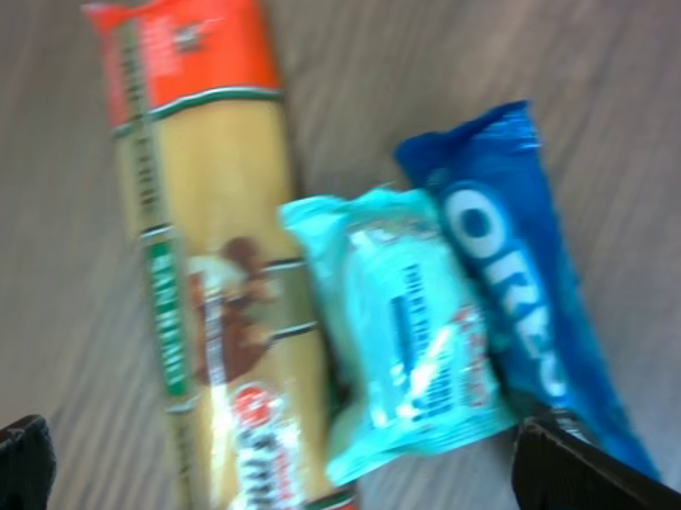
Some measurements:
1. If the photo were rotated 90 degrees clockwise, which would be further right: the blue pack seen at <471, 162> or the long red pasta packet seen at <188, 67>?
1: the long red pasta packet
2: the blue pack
1
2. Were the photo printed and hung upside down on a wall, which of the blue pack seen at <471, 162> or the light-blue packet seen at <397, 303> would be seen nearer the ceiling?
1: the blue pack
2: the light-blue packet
2
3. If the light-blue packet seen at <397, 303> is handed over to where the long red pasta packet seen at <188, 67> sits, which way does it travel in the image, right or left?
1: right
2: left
2
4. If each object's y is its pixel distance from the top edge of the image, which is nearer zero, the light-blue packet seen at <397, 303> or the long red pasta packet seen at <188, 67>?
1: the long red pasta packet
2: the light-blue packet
1
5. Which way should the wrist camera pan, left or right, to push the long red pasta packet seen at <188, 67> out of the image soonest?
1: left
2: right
2
